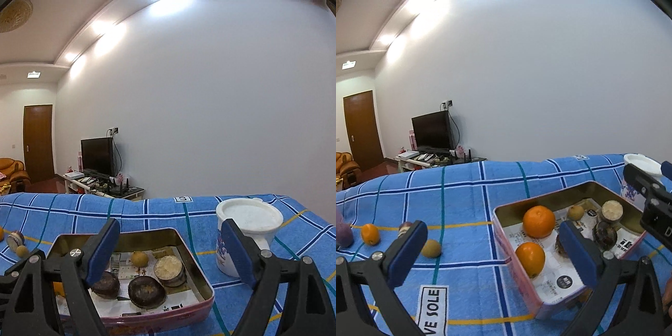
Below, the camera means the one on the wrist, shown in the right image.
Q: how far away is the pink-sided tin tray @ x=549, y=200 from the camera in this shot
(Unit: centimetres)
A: 24.4
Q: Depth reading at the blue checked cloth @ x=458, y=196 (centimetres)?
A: 27.5
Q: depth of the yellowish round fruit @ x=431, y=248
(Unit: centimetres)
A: 17.3
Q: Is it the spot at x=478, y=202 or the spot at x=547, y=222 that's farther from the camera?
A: spot at x=478, y=202
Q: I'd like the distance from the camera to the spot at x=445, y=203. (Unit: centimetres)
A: 26.6
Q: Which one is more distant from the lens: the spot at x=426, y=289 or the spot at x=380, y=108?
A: spot at x=380, y=108
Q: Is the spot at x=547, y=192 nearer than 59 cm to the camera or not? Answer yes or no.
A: yes
